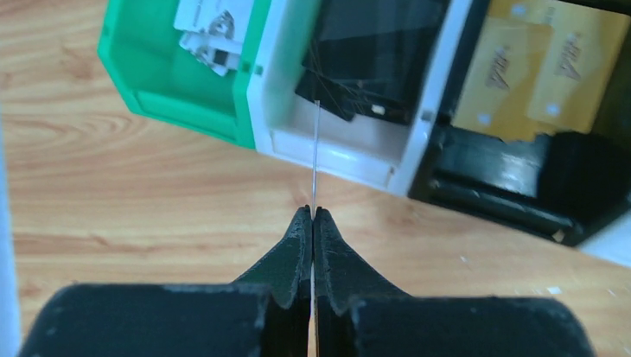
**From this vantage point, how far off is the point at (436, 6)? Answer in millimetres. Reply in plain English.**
Along the camera's viewing axis, the point at (436, 6) is 269 millimetres out.

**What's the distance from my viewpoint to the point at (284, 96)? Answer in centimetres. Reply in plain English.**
The camera is separated from the point at (284, 96) by 28.5 centimetres.

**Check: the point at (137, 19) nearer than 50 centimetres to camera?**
yes

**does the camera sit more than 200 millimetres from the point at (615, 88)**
yes

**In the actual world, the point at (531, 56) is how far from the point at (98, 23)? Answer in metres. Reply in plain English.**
The point at (531, 56) and the point at (98, 23) are 0.382 metres apart.

